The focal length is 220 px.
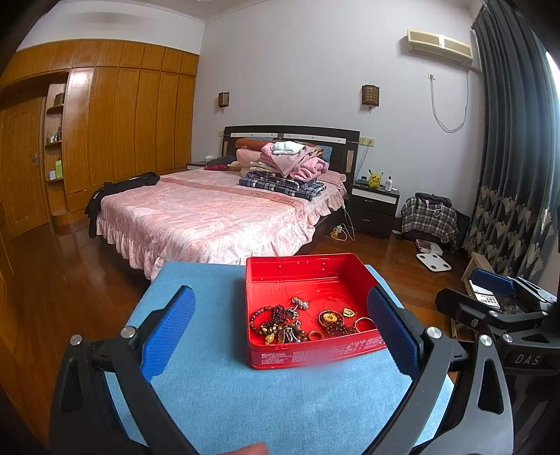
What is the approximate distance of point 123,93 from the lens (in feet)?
6.184

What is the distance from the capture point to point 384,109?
187.7cm

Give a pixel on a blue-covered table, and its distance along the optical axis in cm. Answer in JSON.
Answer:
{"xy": [217, 385], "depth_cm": 23.2}

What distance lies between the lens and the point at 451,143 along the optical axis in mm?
1626

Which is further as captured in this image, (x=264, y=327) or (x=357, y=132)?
(x=357, y=132)

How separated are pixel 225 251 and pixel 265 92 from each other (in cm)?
254.1

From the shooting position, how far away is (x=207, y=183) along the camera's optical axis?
5.339 ft

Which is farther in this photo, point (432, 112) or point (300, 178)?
point (432, 112)

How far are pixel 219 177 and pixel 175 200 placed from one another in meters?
0.786

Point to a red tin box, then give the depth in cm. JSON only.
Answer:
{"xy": [312, 280], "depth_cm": 48.3}

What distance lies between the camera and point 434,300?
1.111 meters

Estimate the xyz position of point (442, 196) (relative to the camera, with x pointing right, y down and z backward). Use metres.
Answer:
(1.766, -0.371, -1.863)

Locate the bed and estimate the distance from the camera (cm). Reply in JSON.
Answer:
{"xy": [210, 217], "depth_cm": 93.8}

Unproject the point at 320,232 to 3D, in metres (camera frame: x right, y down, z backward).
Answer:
(0.319, 0.019, -1.763)

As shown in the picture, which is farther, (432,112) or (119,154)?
(119,154)

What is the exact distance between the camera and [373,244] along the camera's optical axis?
186.8 cm

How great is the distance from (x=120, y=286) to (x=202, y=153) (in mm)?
2741

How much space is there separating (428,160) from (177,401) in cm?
256.4

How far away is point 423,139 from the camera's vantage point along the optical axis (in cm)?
178.2

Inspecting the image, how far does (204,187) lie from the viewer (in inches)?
59.29
